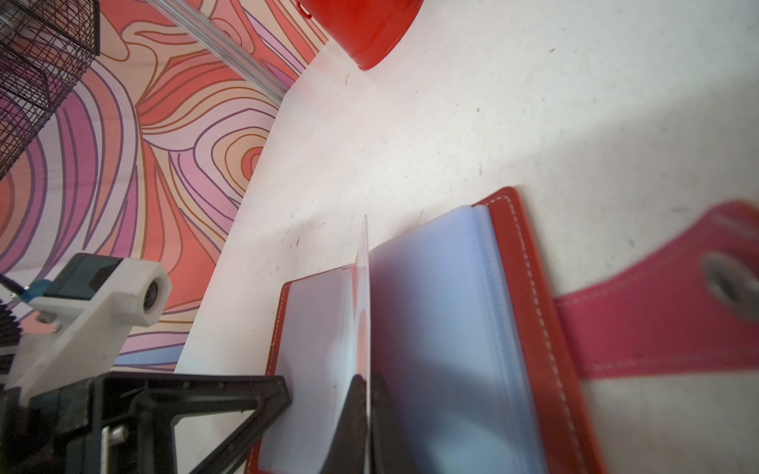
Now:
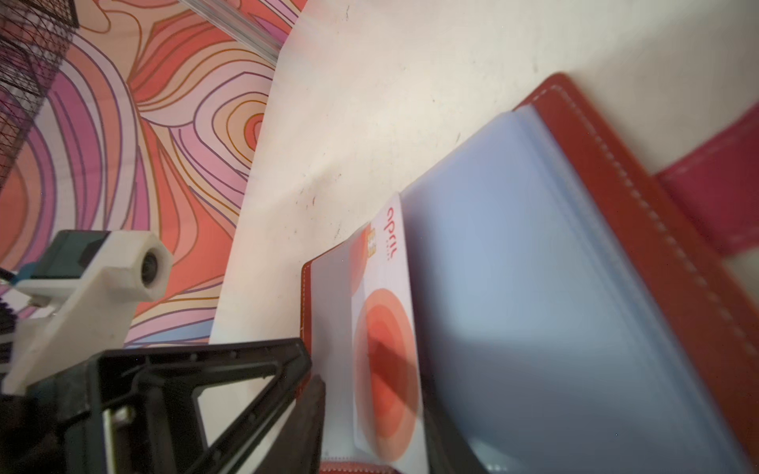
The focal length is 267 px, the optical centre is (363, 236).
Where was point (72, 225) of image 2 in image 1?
[55, 235]
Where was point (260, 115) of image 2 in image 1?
[259, 148]
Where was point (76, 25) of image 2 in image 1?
[97, 52]
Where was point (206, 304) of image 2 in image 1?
[178, 328]
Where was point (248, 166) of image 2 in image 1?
[241, 194]
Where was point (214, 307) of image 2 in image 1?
[186, 332]
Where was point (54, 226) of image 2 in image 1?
[34, 234]
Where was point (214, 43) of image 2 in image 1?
[224, 80]
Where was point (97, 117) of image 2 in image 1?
[100, 134]
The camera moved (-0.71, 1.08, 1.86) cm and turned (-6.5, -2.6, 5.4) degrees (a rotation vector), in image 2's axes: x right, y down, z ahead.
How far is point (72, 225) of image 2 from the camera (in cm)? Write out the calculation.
In image 1: (55, 235)
Lens distortion: small
Without the rotation = (55, 235) rotated by (6.5, 2.6, -5.4) degrees = (81, 233)
Disparity in x = 81 − 72 = 9 px, too small to triangulate
Depth ≈ 39.1 cm
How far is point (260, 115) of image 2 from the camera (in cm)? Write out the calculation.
In image 1: (259, 148)
Lens distortion: small, but non-square pixels can throw off triangulation
Depth ≈ 57.9 cm
